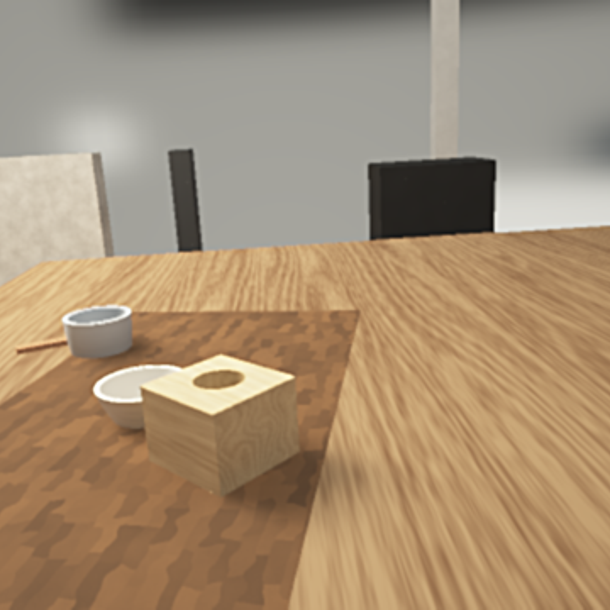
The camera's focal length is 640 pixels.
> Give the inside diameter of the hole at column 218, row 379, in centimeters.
3.5 centimeters.
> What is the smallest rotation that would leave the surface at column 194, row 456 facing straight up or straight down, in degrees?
90°.
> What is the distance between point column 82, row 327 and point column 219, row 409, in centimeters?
30.4 centimeters.
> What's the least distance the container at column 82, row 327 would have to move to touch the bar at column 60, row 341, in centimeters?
0.7 centimeters.
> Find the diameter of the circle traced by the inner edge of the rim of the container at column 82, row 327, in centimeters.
5.9 centimeters.
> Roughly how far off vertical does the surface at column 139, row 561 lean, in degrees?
90°.
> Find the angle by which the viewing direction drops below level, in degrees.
15°.
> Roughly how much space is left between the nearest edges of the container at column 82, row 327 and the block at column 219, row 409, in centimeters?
21.1 centimeters.
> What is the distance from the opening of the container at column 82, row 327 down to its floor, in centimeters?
3.1 centimeters.
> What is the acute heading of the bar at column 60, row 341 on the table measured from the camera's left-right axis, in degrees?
29°.
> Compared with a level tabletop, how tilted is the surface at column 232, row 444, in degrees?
90°.
